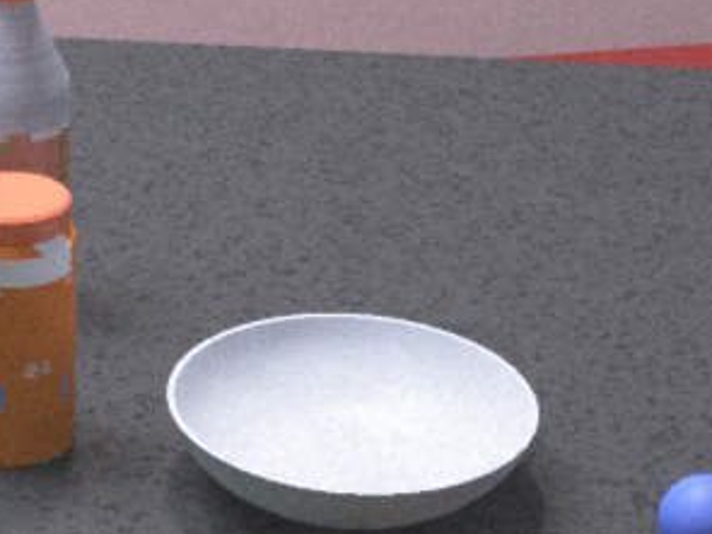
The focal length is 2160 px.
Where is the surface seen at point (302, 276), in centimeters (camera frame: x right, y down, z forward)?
(-3.2, 0.6, 128.0)

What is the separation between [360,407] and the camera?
112.1 cm

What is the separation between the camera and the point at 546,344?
1220 millimetres

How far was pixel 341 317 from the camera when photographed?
113.2 cm

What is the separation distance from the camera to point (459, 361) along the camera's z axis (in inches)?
43.93

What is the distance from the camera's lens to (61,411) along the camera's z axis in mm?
1055

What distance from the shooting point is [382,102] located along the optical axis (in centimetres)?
154.8

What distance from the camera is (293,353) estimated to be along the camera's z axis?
1.126 metres

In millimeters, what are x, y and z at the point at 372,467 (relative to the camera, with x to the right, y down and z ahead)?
(8, 100, 1077)

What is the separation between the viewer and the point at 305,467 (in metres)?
1.072

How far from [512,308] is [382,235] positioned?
0.118 meters

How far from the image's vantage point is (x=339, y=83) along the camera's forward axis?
62.14 inches

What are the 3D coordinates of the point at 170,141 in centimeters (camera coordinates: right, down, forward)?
(-12.6, -8.5, 145.8)
